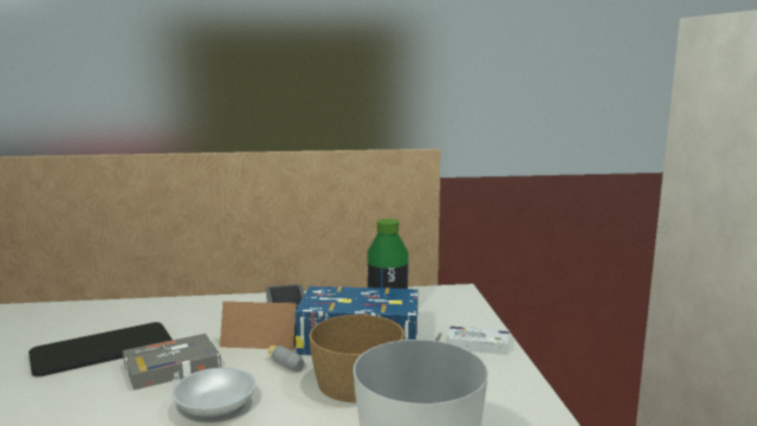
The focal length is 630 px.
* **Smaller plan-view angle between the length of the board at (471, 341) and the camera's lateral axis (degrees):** 13 deg
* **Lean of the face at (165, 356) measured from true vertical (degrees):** 90 deg
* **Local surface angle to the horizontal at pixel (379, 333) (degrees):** 84 deg
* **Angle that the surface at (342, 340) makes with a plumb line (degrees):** 8 deg
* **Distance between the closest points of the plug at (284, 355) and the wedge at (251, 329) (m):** 0.019 m
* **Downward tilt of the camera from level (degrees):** 14 deg
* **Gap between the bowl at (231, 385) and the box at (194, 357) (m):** 0.034 m
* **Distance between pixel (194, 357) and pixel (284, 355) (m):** 0.101 m
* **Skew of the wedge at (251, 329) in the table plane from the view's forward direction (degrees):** 85 deg
